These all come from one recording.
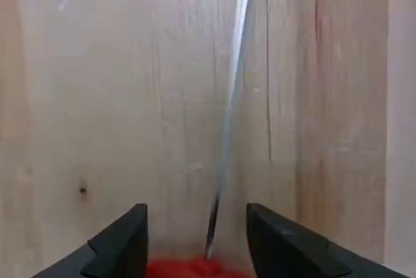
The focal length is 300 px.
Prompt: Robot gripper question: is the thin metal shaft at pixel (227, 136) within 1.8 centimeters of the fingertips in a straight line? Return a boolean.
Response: false

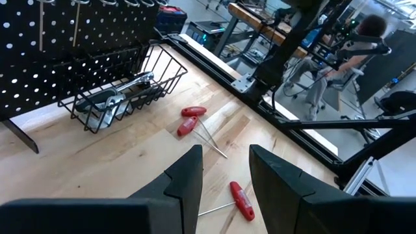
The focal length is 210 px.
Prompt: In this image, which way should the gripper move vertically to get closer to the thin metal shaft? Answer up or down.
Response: down

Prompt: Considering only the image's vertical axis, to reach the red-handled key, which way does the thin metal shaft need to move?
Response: up

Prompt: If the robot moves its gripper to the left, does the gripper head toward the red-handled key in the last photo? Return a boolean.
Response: true

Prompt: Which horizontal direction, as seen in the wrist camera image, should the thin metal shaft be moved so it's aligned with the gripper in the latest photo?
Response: left

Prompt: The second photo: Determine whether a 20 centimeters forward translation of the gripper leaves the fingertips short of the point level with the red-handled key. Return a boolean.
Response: true

